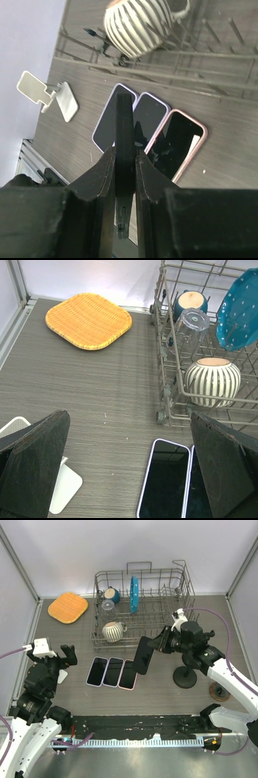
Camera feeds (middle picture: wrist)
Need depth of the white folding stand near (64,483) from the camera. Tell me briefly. Roughly 34.9 cm from the viewpoint.
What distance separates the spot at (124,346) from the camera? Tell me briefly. About 55.9 cm from the camera.
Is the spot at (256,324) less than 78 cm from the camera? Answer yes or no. yes
